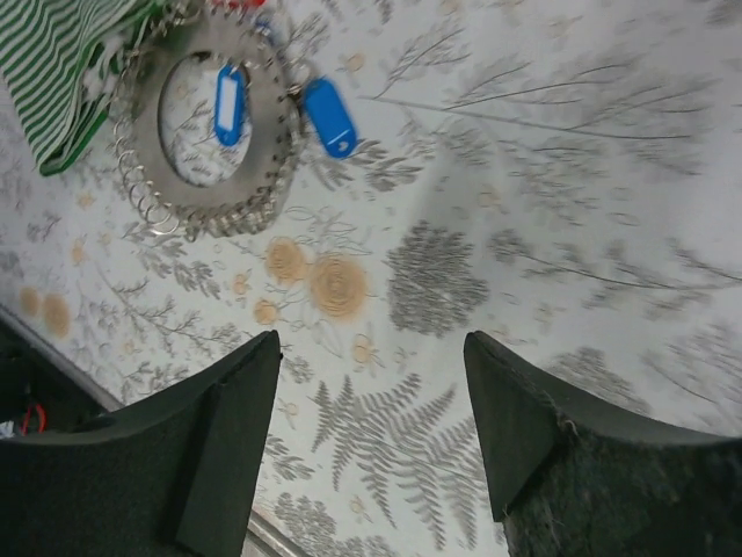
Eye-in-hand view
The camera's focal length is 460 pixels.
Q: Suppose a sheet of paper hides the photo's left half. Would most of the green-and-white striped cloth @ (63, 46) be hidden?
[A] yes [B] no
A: [A] yes
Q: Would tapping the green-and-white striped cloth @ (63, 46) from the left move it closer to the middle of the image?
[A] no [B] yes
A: [B] yes
